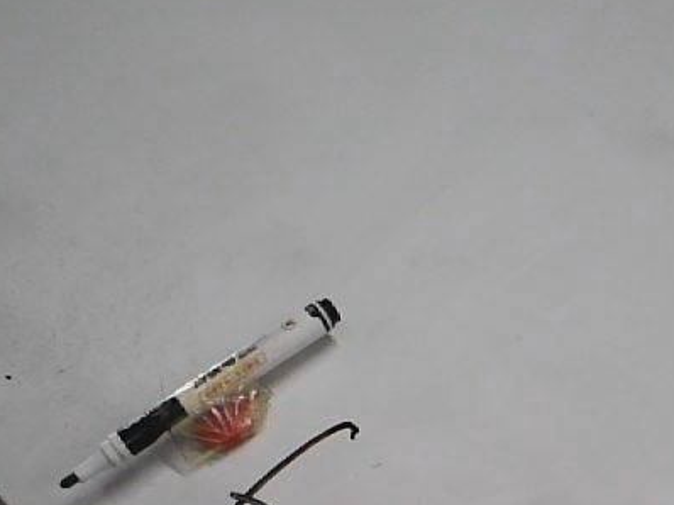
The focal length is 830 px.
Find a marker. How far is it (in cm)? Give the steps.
Pixel: (319, 319)
Endpoints: (59, 484), (335, 308)
Span in pixels = sqrt((335 - 59)^2 + (484 - 308)^2) = 327 px
Actual span: about 14.3 cm
Distance = focal length * actual span / span in pixels = 830 * 14.3 / 327 = 36.3 cm
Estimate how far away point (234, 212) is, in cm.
46.3
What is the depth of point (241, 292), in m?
0.430
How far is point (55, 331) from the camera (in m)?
0.438
